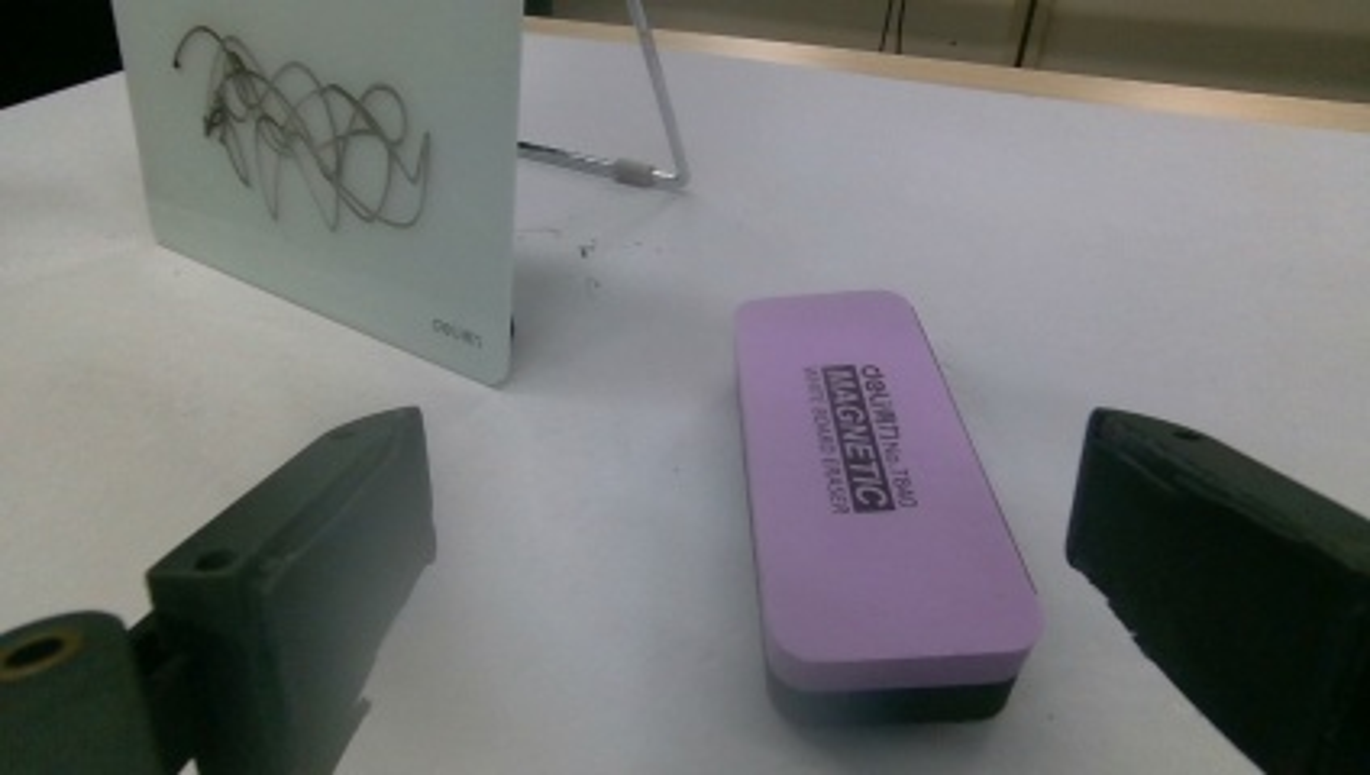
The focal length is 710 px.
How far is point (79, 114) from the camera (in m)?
0.442
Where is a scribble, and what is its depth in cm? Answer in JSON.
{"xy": [282, 121], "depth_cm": 24.1}
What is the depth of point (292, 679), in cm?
6.1
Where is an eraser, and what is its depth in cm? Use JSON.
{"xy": [899, 611], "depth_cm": 12.9}
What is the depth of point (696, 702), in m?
0.147
